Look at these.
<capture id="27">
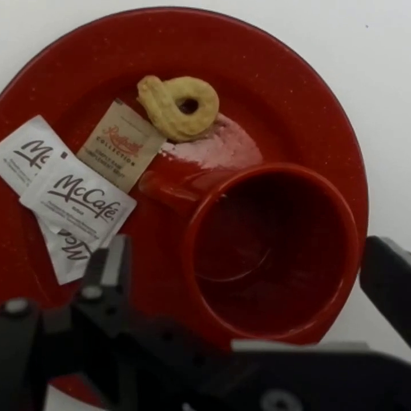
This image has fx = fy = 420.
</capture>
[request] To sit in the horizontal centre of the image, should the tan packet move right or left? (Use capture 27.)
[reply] right
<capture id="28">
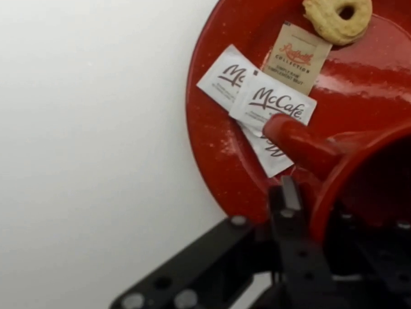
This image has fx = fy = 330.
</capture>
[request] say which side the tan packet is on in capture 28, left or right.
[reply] right
